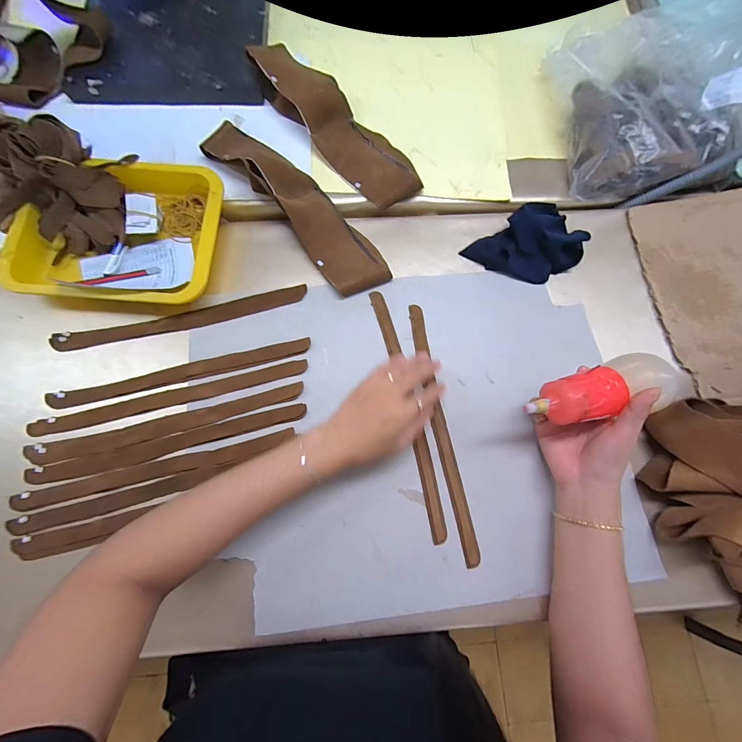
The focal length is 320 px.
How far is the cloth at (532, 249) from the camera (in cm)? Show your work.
Edge pixels: (459, 254), (590, 235)
Physical size: about 18.3 cm
Apparent size = sqrt((590 - 459)^2 + (254 - 235)^2) = 132 px
Distance from the camera = focal length * physical size / apparent size = 320 * 18.3 / 132 = 44.4 cm
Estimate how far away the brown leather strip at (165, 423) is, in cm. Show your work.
Edge pixels: (26, 458), (299, 394)
Physical size: about 34.2 cm
Apparent size = sqrt((299 - 26)^2 + (458 - 394)^2) = 280 px
Distance from the camera = focal length * physical size / apparent size = 320 * 34.2 / 280 = 39.1 cm
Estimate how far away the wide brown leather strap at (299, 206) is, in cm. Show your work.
Edge pixels: (219, 127), (375, 287)
Physical size: about 31.3 cm
Apparent size = sqrt((375 - 219)^2 + (287 - 127)^2) = 223 px
Distance from the camera = focal length * physical size / apparent size = 320 * 31.3 / 223 = 44.9 cm
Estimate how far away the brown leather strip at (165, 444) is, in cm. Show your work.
Edge pixels: (26, 480), (305, 412)
Physical size: about 34.3 cm
Apparent size = sqrt((305 - 26)^2 + (480 - 412)^2) = 287 px
Distance from the camera = focal length * physical size / apparent size = 320 * 34.3 / 287 = 38.2 cm
